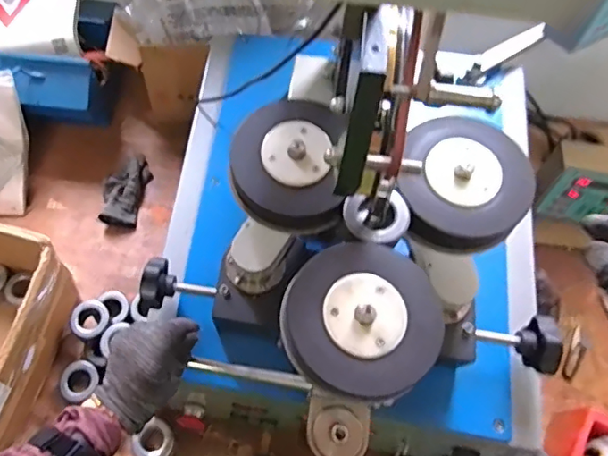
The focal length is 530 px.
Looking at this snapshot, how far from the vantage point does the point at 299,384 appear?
558 millimetres

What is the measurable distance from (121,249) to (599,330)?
2.663 feet

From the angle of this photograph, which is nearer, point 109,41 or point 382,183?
point 382,183

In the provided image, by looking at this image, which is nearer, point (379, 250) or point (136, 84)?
point (379, 250)

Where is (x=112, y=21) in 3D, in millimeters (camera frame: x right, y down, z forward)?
(-358, -385, 929)

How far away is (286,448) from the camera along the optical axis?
0.79 metres

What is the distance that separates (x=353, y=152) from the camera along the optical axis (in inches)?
16.87

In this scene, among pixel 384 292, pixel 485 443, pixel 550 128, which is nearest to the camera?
pixel 384 292

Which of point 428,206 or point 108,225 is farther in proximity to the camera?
point 108,225

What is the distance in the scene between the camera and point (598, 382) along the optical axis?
92.4 cm

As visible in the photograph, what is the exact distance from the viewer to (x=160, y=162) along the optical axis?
3.487 feet

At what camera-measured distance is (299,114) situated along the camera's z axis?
0.55 m

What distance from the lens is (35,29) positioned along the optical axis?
90.9cm

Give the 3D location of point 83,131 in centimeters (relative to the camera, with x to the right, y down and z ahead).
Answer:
(-45.1, -19.6, 101.7)

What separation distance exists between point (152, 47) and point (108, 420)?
2.177 feet

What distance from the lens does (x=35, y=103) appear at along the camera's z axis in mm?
898

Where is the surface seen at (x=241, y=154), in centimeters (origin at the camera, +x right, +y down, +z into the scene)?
(-6.6, -7.6, 53.6)

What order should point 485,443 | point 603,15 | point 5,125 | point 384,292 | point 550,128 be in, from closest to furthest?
point 384,292 < point 485,443 < point 603,15 < point 5,125 < point 550,128

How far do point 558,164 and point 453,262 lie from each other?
45.7 cm

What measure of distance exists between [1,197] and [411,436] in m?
0.79

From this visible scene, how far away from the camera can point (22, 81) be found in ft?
2.87

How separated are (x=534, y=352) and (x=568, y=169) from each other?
1.354 feet

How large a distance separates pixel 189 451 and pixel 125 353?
348 millimetres
